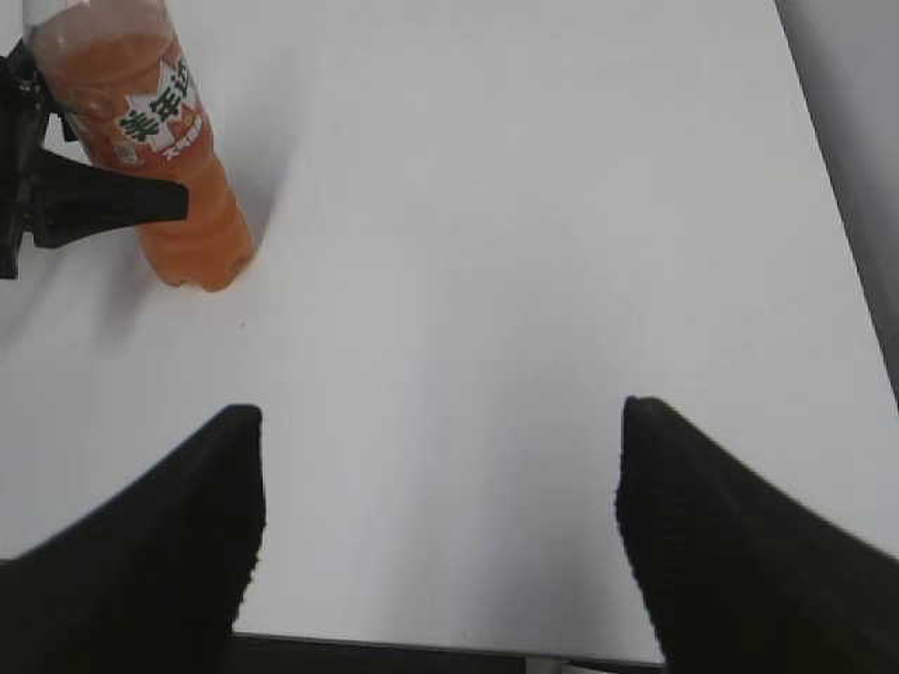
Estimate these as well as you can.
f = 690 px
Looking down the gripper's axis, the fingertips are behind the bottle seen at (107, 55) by 20.6cm.
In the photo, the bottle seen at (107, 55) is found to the left of the gripper.
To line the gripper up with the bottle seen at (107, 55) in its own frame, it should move 13.4cm left and 5.1cm up.
